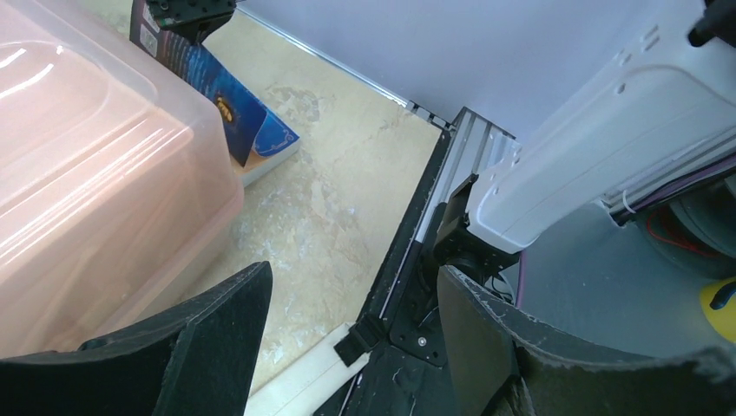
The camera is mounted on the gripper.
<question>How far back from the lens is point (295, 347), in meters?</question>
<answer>0.37</answer>
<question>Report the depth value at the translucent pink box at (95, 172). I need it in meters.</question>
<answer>0.18</answer>
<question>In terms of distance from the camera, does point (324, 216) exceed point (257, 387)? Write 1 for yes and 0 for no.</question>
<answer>1</answer>
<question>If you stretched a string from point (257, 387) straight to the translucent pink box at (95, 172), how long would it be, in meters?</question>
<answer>0.25</answer>
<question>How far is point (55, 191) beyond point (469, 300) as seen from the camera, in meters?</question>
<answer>0.07</answer>
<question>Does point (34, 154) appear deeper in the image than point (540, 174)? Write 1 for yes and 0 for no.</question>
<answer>0</answer>
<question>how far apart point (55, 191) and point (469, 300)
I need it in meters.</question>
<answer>0.19</answer>
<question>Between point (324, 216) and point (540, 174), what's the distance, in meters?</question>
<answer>0.26</answer>
